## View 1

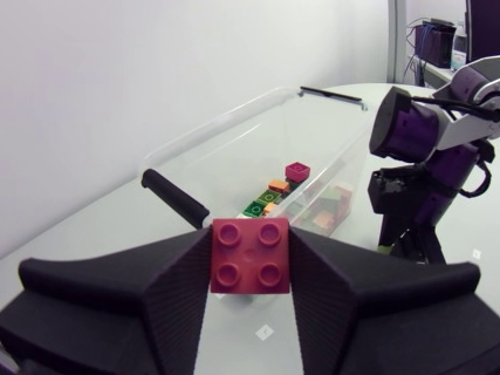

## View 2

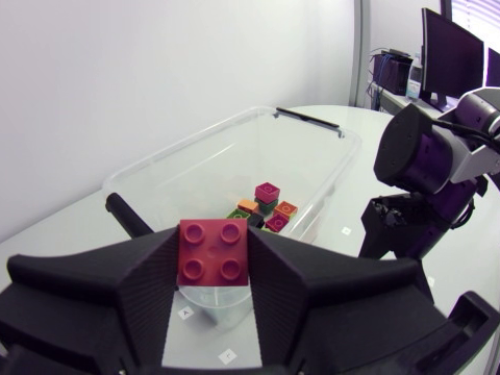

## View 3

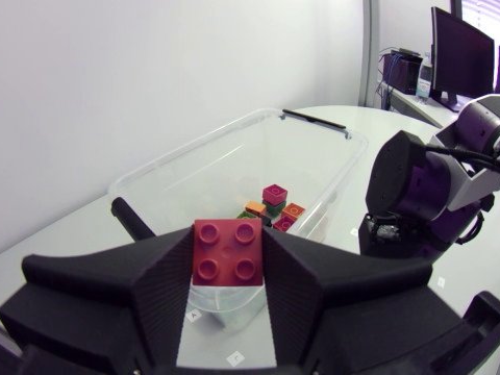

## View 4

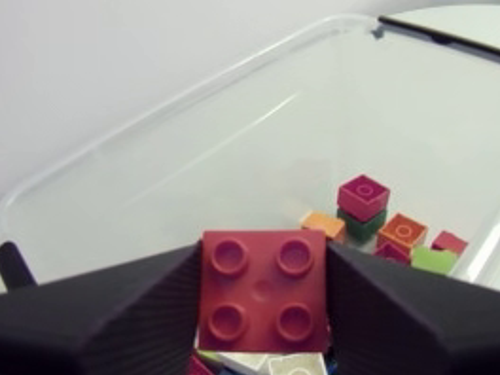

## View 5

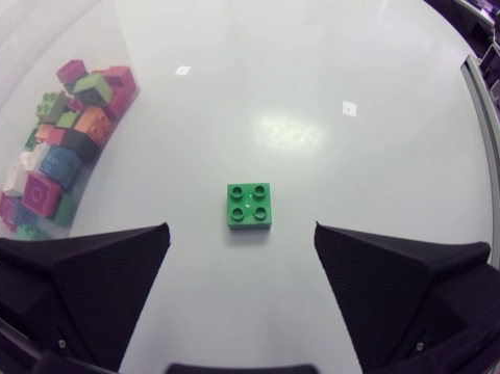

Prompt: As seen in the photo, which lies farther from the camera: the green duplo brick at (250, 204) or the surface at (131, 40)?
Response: The surface at (131, 40)

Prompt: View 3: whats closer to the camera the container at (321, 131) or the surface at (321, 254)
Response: The surface at (321, 254)

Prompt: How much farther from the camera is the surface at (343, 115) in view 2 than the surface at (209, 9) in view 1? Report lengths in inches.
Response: 11.3 inches

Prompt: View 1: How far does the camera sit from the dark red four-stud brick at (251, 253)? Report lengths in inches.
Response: 3.9 inches

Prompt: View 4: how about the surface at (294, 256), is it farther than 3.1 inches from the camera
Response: Yes

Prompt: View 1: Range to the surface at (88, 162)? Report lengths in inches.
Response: 19.9 inches

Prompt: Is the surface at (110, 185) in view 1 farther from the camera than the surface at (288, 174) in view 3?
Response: Yes

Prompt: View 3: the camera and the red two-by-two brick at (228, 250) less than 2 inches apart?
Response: No

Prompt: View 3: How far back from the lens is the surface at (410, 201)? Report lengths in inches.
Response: 5.7 inches

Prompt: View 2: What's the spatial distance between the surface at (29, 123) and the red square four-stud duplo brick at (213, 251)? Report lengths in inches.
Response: 19.1 inches

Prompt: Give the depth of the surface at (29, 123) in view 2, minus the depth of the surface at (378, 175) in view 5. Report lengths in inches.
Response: 4.2 inches

